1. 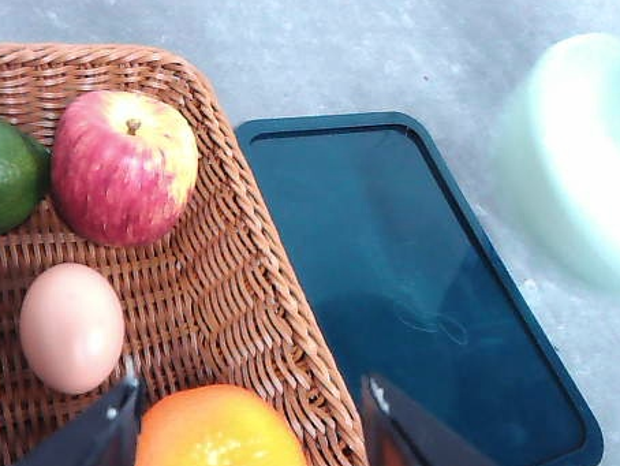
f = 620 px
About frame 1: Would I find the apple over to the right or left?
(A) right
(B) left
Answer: B
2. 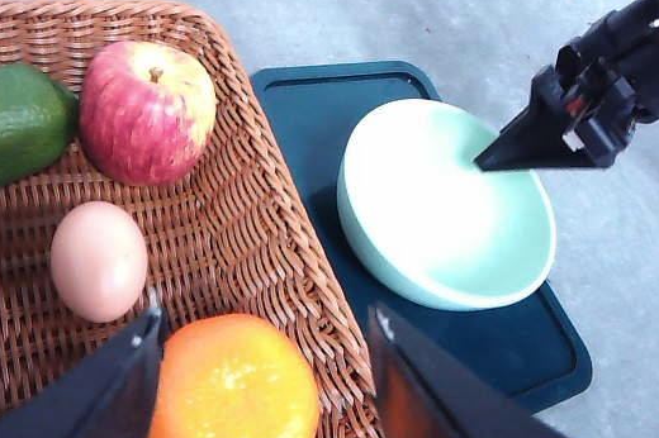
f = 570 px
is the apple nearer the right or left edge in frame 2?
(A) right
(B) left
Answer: B
